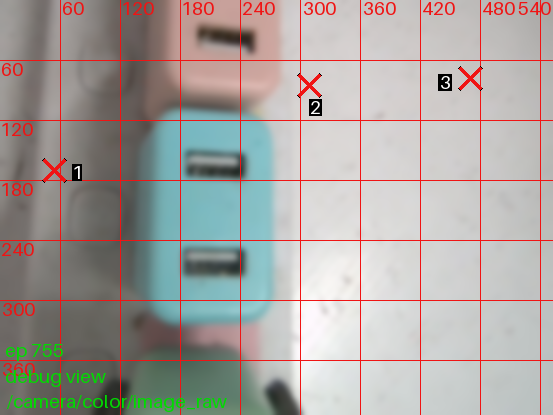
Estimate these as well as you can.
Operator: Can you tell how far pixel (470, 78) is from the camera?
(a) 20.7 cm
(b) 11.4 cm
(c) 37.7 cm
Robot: a
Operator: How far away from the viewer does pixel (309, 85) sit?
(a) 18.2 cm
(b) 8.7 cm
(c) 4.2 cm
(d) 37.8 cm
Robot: a
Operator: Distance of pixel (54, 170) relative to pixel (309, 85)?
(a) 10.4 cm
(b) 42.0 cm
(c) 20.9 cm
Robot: a
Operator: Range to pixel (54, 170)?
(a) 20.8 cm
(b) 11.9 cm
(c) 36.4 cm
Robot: b
